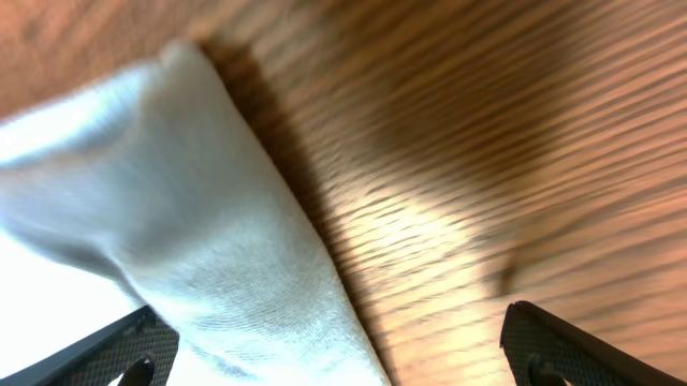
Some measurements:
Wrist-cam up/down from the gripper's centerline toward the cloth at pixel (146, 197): up
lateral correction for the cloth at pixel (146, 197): left: 0.05 meters
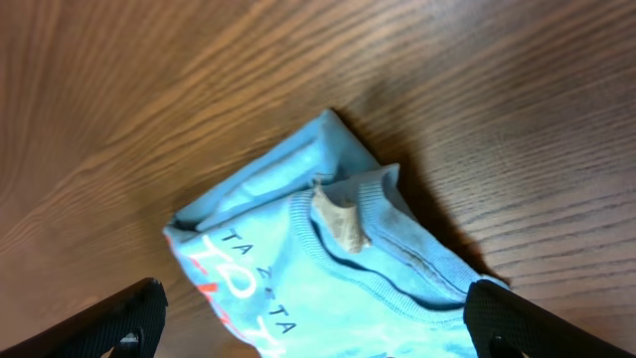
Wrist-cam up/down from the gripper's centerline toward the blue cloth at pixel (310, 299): down
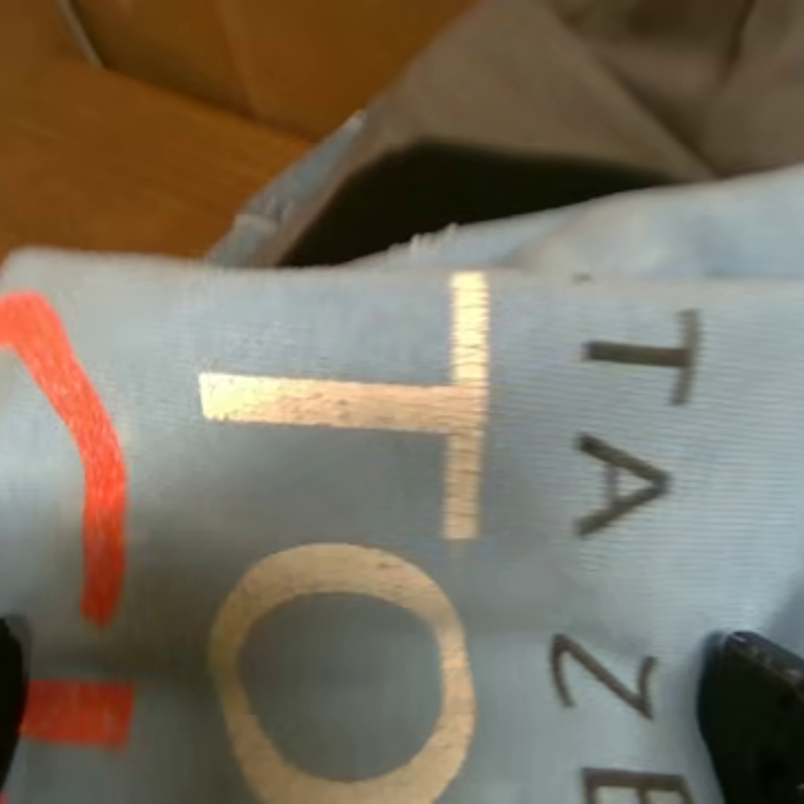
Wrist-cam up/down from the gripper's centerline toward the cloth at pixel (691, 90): up
